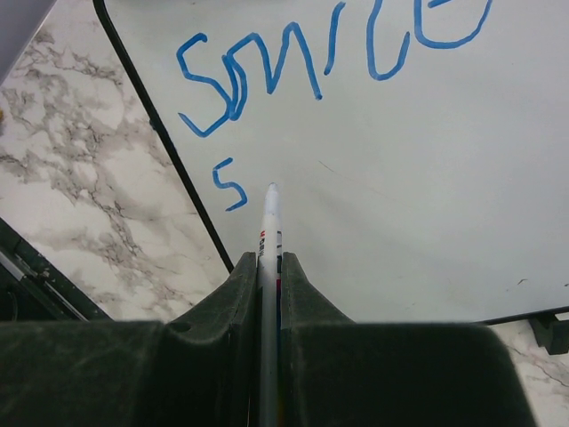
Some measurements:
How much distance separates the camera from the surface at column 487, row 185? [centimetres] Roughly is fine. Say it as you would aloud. Twenty-one centimetres
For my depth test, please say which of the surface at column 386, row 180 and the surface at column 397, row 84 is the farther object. The surface at column 386, row 180
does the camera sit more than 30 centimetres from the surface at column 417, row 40 No
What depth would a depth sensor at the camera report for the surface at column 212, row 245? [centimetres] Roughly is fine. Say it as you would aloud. Thirty-six centimetres
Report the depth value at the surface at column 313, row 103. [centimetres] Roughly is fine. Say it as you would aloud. Nineteen centimetres
